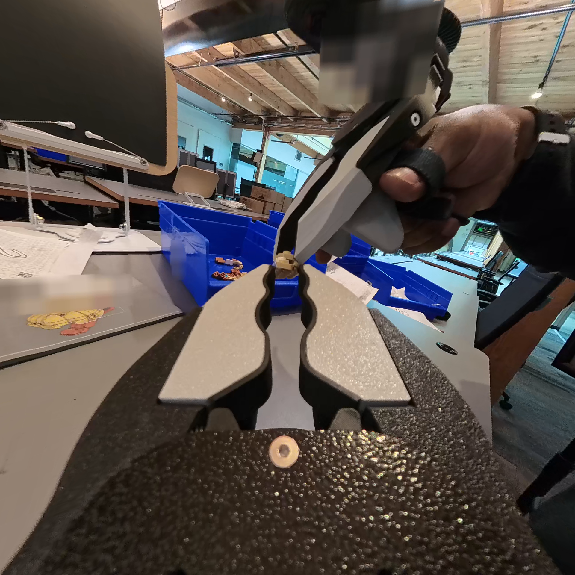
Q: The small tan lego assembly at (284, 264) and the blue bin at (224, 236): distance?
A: 47.6 cm.
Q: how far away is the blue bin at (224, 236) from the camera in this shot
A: 57.3 cm.
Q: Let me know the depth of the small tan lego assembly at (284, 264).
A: 13.5 cm.
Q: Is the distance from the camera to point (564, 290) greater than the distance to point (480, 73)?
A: No.
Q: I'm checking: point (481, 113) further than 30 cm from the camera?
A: No.
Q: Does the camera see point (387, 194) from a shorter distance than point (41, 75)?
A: Yes.
